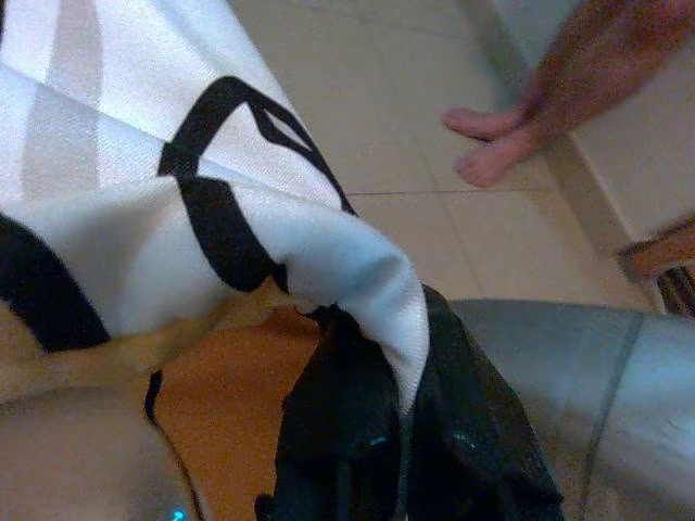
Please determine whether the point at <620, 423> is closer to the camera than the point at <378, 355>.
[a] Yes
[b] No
b
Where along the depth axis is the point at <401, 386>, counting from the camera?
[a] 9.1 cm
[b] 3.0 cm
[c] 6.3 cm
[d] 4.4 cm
c
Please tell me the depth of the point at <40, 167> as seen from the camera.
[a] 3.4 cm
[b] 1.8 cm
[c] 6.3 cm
c
